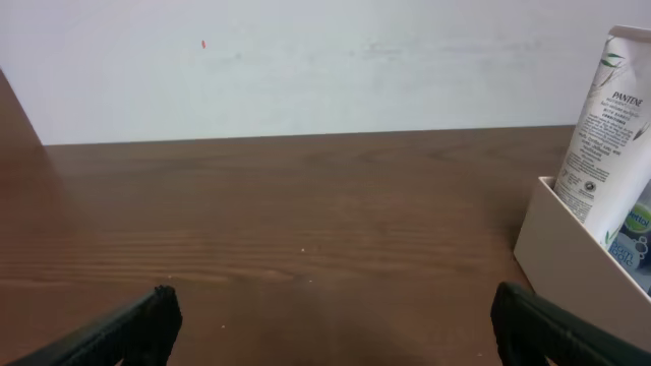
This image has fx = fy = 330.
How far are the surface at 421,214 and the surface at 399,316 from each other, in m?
0.152 m.
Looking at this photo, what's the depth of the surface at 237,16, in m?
0.513 m.
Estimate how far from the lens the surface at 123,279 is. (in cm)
33.1 cm.
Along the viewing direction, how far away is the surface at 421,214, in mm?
401 mm.
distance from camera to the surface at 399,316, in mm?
281 mm.
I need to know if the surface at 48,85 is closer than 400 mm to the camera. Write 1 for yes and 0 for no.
0
